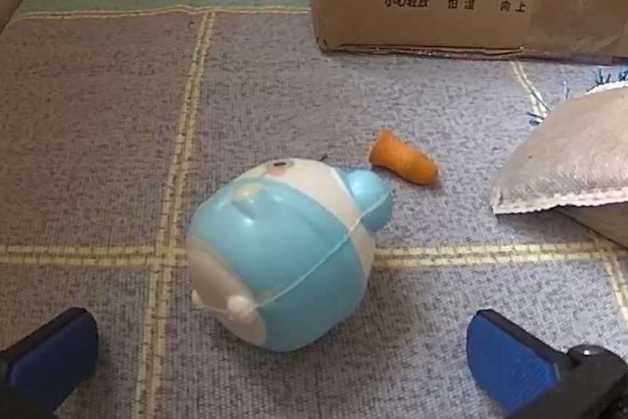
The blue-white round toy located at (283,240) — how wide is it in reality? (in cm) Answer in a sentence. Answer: The breadth of the blue-white round toy located at (283,240) is about 4.3 centimetres.
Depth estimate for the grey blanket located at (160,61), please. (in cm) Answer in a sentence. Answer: The depth of the grey blanket located at (160,61) is 24.0 centimetres.
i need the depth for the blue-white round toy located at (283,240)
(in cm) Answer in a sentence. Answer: The distance from the camera to the blue-white round toy located at (283,240) is 12.1 centimetres.
